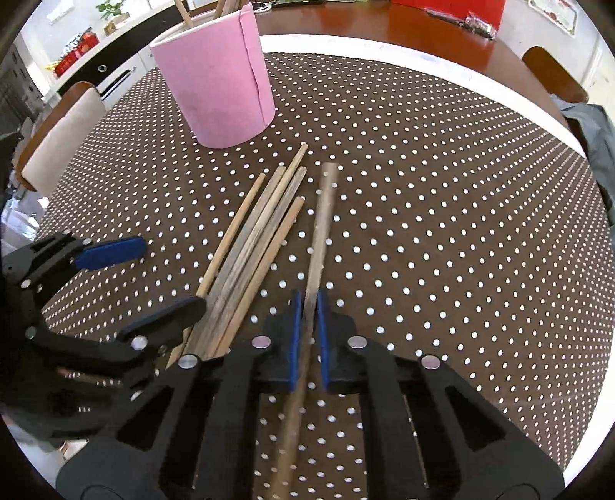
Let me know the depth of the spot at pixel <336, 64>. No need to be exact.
Maybe 23 cm.
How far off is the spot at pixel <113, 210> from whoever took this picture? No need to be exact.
Maybe 18 cm.
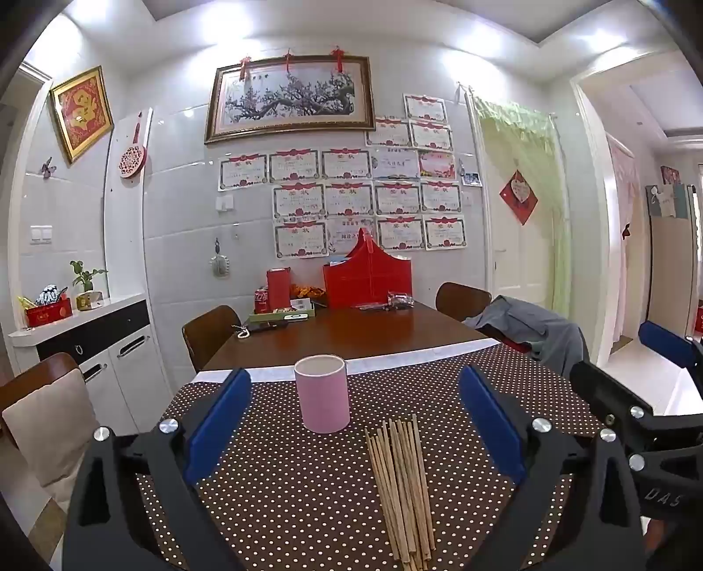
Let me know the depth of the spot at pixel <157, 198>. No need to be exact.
Maybe 126 cm.
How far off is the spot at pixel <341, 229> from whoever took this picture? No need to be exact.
Maybe 148 cm.
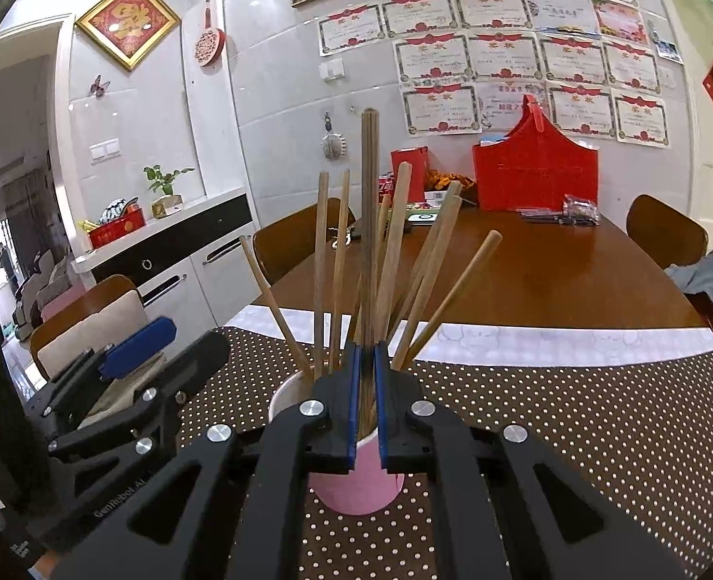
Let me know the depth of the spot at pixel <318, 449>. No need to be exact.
Maybe 7 cm.
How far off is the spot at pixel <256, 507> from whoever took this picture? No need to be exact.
Maybe 5 cm.
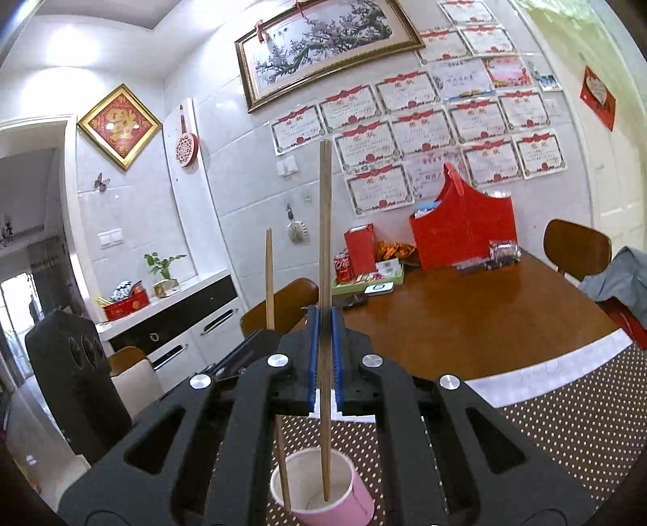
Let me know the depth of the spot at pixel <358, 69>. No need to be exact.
Maybe 101 cm.
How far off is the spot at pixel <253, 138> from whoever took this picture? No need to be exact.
Maybe 128 cm.
